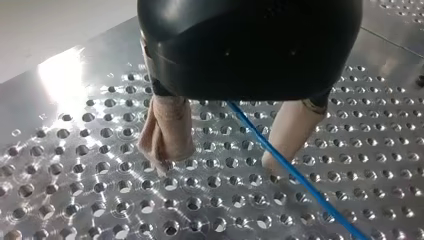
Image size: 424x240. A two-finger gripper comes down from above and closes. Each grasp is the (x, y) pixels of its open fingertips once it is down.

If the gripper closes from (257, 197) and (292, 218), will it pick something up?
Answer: No

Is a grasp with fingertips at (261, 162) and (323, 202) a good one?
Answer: Yes

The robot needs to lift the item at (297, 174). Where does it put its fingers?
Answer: [[279, 170], [343, 215]]

